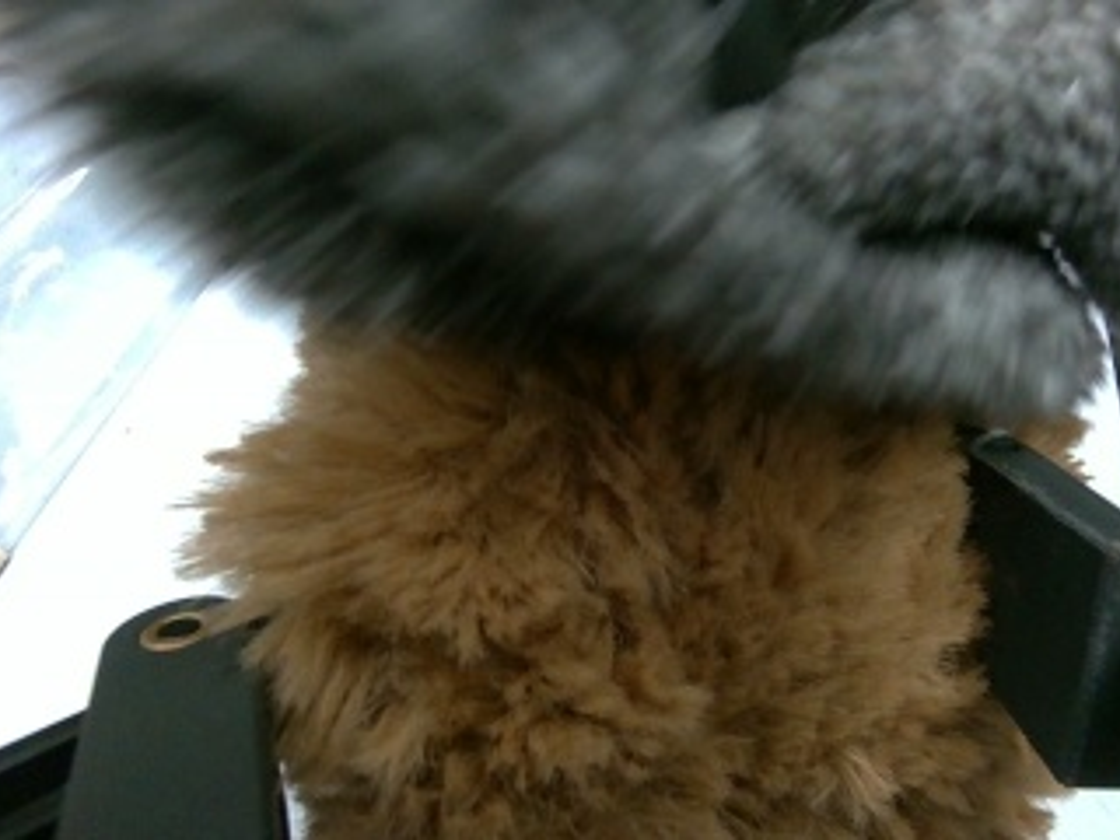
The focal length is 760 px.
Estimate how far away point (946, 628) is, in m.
0.08
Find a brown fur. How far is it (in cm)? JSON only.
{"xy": [610, 698], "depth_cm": 6.5}
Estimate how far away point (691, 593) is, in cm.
6.9
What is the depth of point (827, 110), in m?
0.07
